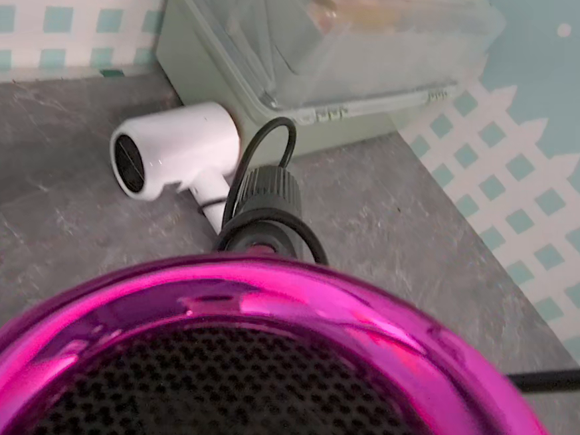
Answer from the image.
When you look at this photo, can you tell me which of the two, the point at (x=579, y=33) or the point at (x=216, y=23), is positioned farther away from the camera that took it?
the point at (x=579, y=33)

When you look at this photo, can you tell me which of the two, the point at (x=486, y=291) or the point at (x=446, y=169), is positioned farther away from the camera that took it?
the point at (x=446, y=169)

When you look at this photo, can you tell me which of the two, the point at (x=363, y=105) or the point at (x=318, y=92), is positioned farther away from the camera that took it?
the point at (x=363, y=105)

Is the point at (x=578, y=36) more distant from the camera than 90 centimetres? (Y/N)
N

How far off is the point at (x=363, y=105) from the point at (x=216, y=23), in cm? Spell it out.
nineteen centimetres

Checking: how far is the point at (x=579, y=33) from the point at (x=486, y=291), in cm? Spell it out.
thirty-four centimetres

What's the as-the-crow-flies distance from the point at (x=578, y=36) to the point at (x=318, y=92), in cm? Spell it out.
forty-one centimetres

